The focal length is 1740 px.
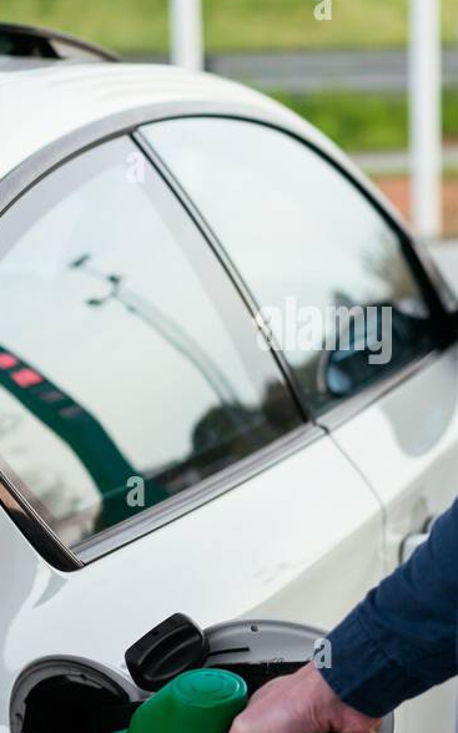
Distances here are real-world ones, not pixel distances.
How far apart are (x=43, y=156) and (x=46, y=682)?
725mm

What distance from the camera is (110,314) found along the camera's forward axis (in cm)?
233

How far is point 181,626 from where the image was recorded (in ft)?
5.90

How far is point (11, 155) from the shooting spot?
2.13 meters

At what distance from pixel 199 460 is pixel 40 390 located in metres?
0.38

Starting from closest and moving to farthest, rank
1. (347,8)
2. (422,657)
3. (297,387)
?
(422,657) → (297,387) → (347,8)

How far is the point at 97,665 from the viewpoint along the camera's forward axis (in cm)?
178

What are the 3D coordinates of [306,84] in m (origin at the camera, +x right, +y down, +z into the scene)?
(1.03, -3.77, 23.25)

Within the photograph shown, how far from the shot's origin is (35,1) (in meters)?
32.0

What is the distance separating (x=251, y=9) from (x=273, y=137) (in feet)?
101

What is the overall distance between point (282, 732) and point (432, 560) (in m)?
0.22

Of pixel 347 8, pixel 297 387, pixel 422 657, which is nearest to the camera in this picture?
pixel 422 657

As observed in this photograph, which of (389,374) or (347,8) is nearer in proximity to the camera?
(389,374)

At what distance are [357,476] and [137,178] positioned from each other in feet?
1.92

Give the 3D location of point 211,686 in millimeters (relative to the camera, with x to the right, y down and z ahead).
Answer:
(-17, 308, 1676)

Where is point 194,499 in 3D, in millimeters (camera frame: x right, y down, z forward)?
(-45, 174, 2279)

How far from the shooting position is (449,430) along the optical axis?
3.24m

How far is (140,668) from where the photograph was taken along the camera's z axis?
176cm

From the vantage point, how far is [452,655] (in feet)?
5.53

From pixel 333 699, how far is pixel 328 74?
22.7 metres

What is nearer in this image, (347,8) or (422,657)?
(422,657)

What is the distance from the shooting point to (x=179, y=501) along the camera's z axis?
7.39ft
